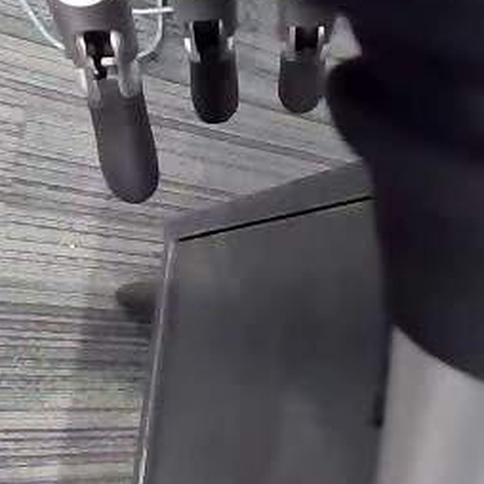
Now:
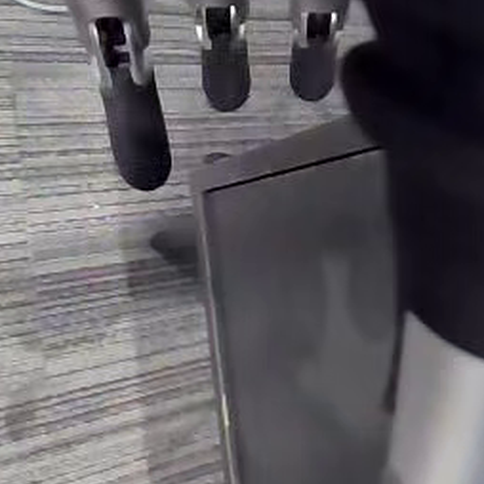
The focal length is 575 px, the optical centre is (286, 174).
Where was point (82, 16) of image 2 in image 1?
moved
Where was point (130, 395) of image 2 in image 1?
[52, 449]
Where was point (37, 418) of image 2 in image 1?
out of view
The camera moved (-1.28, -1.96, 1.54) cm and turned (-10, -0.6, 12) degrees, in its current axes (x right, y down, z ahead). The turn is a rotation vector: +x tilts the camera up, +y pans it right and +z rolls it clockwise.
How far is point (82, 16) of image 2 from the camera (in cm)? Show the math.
In image 1: it moved, so can't triangulate
Depth by eye ≈ 12.8 cm
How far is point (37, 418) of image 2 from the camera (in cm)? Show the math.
In image 1: out of view, so can't triangulate
Depth by eye ≈ 56.1 cm
